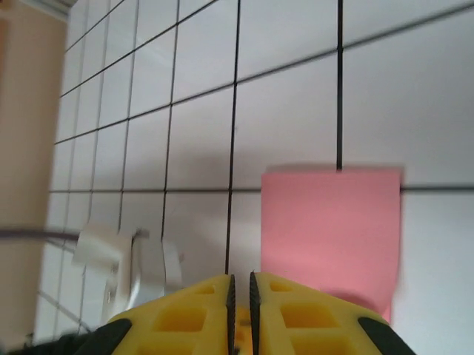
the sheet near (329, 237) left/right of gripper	Right.
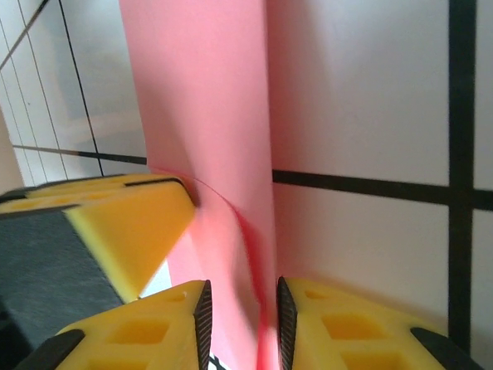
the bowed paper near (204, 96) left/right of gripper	Left.
